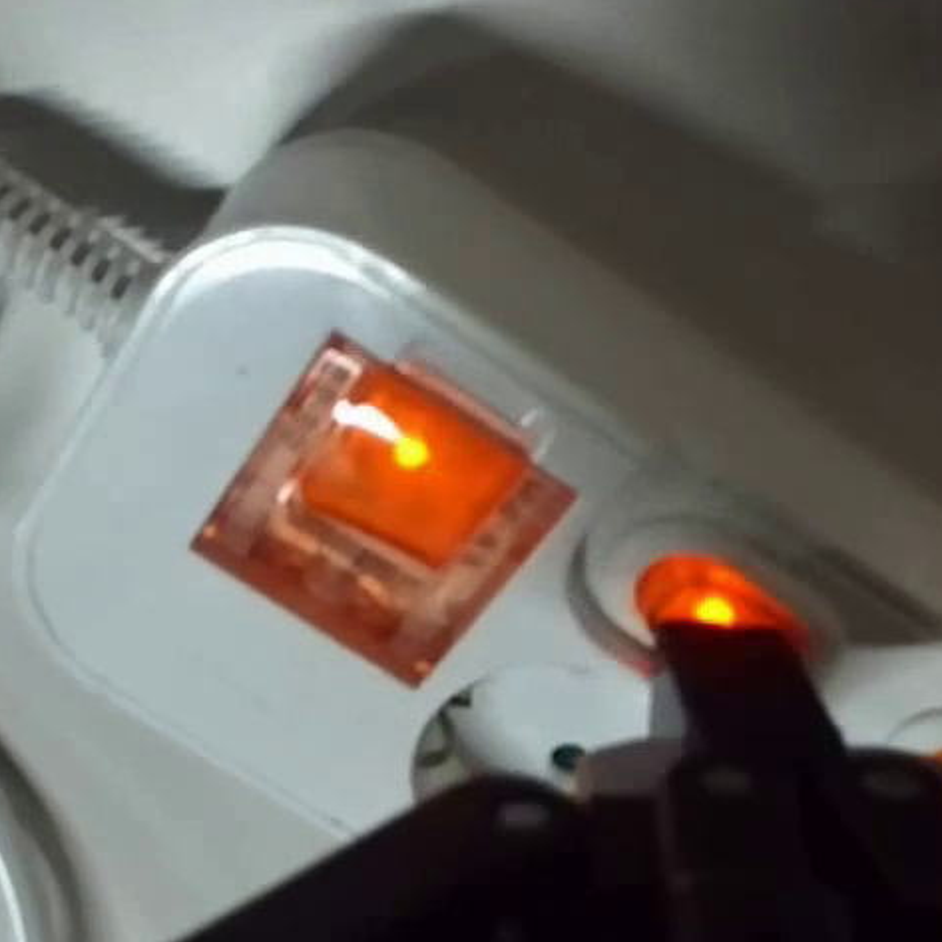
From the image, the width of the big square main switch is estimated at 32 mm.
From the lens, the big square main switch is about 164 mm away.
